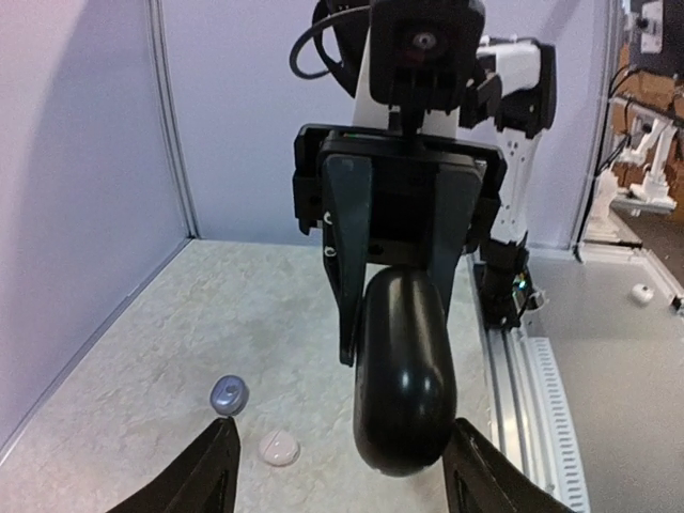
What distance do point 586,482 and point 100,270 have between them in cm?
91.4

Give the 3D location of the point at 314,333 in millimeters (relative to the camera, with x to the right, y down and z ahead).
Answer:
(-41, 141, 611)

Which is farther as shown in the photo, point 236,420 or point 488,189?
point 236,420

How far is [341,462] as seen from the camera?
1.327 feet

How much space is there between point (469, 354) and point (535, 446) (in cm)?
19.1

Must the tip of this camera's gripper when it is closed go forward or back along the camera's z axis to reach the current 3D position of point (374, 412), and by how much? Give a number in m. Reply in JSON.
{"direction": "back", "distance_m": 0.018}

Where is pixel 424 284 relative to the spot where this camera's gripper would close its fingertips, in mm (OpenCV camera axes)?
(23, -44, 4)

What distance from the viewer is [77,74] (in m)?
0.52

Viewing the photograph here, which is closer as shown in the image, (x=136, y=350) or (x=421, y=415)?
(x=421, y=415)

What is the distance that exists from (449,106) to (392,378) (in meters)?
0.10

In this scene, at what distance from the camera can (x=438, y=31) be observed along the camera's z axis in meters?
0.10

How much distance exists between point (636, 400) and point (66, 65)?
1145 mm

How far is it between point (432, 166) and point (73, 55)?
73.7 cm

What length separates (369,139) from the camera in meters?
0.15

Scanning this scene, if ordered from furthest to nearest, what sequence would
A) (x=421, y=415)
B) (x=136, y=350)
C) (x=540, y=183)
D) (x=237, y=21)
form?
(x=540, y=183)
(x=237, y=21)
(x=136, y=350)
(x=421, y=415)

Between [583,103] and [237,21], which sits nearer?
[583,103]

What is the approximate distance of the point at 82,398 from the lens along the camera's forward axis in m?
0.47

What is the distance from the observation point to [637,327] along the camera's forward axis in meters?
0.54

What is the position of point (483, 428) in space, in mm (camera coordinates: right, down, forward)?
(196, 239, 427)

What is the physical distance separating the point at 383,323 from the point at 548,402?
50.9cm

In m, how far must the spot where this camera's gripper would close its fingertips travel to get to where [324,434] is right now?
0.40

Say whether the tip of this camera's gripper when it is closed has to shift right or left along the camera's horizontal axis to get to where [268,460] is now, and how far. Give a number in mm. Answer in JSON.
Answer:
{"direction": "left", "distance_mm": 87}

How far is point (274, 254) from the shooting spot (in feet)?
2.76

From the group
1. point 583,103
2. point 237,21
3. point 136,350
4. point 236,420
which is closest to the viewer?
point 236,420

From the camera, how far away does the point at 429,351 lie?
0.08m

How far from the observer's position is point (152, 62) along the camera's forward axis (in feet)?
2.42

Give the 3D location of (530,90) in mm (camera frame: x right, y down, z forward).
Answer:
(255, -214, 406)
